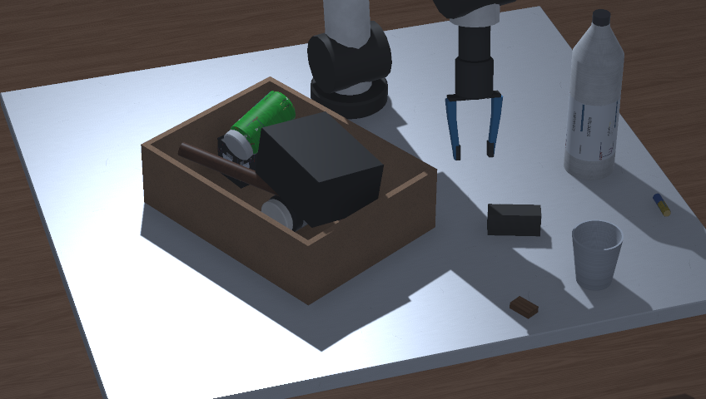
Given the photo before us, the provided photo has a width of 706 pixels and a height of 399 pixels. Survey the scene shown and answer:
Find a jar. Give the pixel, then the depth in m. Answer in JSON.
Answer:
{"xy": [255, 120], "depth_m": 3.814}

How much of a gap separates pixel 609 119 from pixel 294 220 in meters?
0.572

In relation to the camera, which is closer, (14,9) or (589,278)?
(589,278)

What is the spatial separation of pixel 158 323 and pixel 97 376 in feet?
0.485

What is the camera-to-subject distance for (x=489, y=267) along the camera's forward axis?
12.214 ft

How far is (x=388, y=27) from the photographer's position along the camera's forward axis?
19.100ft

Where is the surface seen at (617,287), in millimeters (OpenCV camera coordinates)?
(431, 143, 3682)

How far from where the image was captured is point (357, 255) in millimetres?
3678

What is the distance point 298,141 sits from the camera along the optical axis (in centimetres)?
369.1

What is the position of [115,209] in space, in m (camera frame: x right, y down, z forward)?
(-0.404, 0.018, 3.844)

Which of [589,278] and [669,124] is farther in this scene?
[669,124]

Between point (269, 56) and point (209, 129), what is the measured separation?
392 millimetres

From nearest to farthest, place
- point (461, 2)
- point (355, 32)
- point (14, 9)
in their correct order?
1. point (461, 2)
2. point (355, 32)
3. point (14, 9)

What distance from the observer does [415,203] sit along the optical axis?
3.736 m

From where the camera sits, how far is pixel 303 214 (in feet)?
12.025

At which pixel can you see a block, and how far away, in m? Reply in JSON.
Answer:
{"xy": [524, 307], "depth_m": 3.616}

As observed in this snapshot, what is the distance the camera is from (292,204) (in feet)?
12.091

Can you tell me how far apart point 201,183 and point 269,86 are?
0.319 metres

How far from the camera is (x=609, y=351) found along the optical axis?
4.773 m
